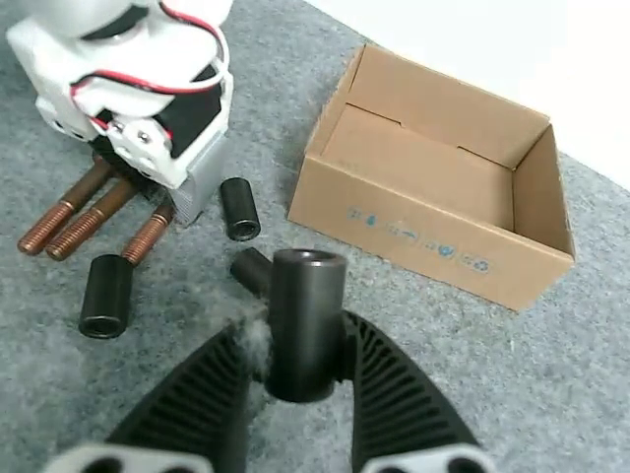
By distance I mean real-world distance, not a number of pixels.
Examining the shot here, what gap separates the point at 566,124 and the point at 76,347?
42.1 cm

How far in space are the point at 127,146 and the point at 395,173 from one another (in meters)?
0.199

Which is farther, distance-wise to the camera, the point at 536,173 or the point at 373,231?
the point at 536,173

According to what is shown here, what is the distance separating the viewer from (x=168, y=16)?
15.8cm

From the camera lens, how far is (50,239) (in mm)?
213

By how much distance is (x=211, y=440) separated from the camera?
0.080 meters

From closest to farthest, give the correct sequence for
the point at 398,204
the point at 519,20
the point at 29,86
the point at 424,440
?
the point at 424,440 < the point at 398,204 < the point at 29,86 < the point at 519,20

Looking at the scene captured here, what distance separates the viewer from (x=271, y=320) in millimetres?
108

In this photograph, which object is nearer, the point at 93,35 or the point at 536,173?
the point at 93,35

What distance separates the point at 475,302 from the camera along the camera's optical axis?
0.263 metres

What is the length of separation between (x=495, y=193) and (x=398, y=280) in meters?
0.131

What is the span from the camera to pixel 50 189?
9.17 inches

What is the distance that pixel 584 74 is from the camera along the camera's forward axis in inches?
14.96

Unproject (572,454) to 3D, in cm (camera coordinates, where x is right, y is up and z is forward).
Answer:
(11.9, -10.5, 21.4)

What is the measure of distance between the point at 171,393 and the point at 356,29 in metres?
0.457

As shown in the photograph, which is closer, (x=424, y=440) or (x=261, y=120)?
(x=424, y=440)

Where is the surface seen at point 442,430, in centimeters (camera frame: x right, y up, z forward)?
(2.2, -3.5, 8.1)

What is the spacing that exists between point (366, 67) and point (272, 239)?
16.7 cm

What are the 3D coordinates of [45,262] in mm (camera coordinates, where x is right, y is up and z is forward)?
(-129, -12, 206)

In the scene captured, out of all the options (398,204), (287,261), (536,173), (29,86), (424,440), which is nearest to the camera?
(424,440)

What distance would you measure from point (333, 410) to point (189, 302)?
0.084 m

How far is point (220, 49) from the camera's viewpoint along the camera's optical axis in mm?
172

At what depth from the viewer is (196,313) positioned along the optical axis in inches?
8.23
